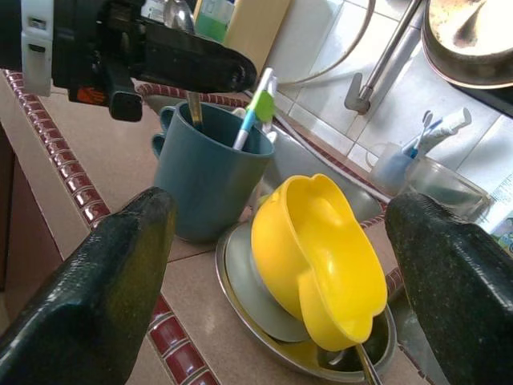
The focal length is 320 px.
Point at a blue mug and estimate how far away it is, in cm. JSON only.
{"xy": [210, 180], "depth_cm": 23.5}
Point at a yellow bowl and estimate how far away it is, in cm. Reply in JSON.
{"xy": [320, 261], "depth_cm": 26.1}
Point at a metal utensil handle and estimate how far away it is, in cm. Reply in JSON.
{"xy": [195, 108], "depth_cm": 24.3}
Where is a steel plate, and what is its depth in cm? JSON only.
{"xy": [288, 351], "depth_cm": 20.2}
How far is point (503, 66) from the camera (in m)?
0.469
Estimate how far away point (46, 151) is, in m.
0.295
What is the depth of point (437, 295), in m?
0.075
